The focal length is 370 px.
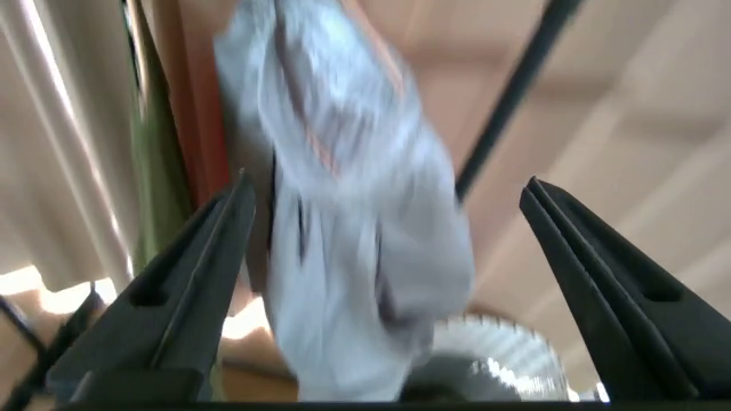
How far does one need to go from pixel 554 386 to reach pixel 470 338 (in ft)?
0.60

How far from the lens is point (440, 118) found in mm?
587

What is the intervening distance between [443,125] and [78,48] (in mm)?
511

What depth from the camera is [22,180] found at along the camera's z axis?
65.7 centimetres

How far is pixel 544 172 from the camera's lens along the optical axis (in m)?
0.66

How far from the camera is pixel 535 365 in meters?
0.79

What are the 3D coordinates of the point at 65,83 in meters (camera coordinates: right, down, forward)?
(-0.400, -0.164, 0.498)

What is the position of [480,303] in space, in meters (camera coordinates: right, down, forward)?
(0.301, 0.251, 0.965)

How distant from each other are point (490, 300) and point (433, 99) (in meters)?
0.59

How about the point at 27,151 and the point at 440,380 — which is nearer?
the point at 27,151

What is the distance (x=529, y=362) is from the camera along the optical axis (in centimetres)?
80.1

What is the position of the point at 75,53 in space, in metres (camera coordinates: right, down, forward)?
(-0.366, -0.195, 0.472)

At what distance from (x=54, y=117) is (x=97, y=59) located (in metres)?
0.14

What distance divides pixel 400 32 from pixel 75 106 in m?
0.46

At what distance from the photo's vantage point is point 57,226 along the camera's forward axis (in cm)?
76.1

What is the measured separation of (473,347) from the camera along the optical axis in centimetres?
86.1

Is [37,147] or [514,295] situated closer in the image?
[37,147]

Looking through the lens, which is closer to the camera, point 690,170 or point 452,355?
point 690,170

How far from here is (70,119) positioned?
545 mm

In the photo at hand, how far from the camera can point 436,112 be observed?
57.9 cm

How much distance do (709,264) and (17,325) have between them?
1.54m
